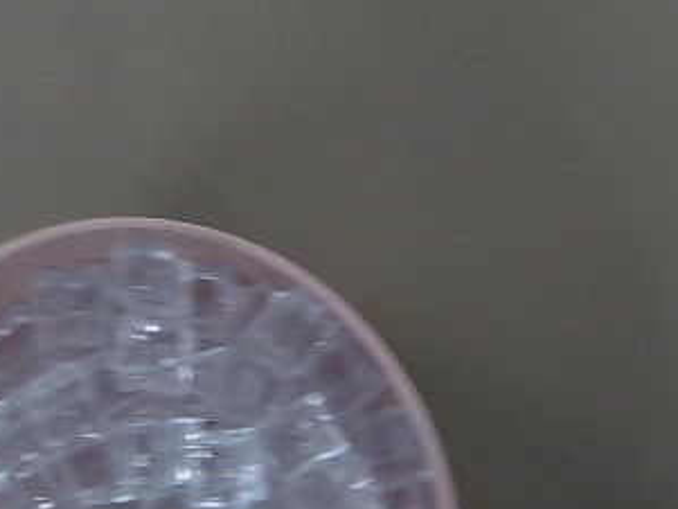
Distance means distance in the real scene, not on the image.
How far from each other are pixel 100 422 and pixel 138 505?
3.3 cm

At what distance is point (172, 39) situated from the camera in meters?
0.438

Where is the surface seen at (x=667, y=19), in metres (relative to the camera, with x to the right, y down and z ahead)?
(0.131, -0.094, 0.405)

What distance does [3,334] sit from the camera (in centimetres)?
37.4

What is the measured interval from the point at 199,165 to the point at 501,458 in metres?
0.170

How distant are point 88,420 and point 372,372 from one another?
0.100 m

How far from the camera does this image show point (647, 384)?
40.6cm

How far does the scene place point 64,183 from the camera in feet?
1.461

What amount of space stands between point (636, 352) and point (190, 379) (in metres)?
0.171

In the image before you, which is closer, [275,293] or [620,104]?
[275,293]

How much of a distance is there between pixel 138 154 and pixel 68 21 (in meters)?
0.065

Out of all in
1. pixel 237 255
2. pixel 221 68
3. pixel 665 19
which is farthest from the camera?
pixel 221 68

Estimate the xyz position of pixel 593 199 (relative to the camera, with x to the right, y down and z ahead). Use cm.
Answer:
(10.1, -2.2, 41.0)

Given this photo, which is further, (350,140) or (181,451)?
(350,140)

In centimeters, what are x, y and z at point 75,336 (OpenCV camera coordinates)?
(-9.1, 2.8, 37.5)

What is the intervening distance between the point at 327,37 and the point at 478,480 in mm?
188

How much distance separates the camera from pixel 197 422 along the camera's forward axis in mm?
373

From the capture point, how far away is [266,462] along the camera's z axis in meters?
0.369

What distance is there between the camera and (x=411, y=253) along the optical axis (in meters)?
0.421

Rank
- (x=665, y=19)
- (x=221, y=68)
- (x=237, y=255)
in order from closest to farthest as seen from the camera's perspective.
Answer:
(x=237, y=255) → (x=665, y=19) → (x=221, y=68)

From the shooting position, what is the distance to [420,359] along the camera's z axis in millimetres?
420

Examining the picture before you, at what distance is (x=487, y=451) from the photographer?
0.416 meters

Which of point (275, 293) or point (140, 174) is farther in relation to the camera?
point (140, 174)
